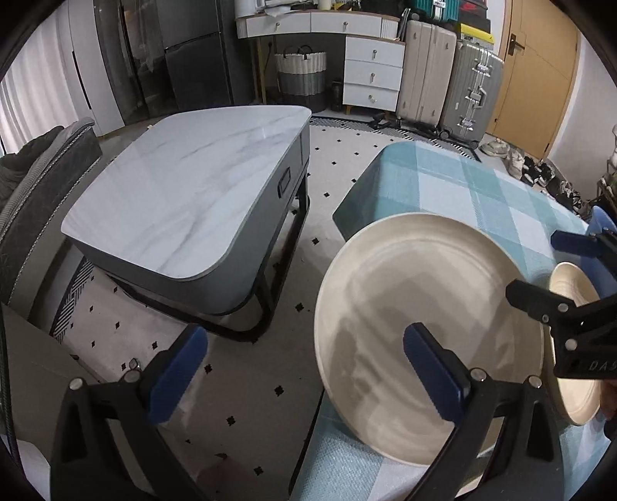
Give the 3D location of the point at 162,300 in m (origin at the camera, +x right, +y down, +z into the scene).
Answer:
(-0.438, 0.135, 0.621)

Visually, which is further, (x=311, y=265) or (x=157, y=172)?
(x=311, y=265)

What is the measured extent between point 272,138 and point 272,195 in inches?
5.95

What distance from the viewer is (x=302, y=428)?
1.455ft

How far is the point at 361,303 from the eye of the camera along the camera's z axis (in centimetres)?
16.3

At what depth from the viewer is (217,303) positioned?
1.177 ft

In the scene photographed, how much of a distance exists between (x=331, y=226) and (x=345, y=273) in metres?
0.632

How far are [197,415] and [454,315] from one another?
0.601 metres

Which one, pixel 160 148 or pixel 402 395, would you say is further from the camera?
pixel 160 148

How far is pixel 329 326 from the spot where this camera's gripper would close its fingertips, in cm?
2.1

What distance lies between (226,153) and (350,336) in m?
0.446

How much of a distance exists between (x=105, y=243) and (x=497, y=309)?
1.870 feet

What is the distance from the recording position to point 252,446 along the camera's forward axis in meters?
0.413

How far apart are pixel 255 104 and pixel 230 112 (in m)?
1.115

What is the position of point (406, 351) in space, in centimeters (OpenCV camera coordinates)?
(5.1, 4.9, 10.6)

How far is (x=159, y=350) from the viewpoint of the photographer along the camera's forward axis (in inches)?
21.32

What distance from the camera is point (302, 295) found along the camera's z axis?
2.106 feet

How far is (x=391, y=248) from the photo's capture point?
7.14 inches

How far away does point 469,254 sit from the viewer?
17.7cm

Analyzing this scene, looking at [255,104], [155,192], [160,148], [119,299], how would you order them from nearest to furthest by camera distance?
[155,192] → [160,148] → [119,299] → [255,104]

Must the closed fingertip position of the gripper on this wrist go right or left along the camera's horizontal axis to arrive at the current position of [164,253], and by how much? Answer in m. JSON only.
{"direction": "left", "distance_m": 0.209}

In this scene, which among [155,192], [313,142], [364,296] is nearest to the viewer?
[364,296]

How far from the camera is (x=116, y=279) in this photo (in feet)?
1.727

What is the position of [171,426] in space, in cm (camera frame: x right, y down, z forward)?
(-35.0, 44.3, 42.1)

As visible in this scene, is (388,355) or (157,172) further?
(157,172)

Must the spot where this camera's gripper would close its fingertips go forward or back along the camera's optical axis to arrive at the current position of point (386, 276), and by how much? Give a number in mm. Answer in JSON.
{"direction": "forward", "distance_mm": 42}

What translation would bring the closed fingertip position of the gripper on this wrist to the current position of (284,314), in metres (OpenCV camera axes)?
(-0.058, 0.121, 0.480)
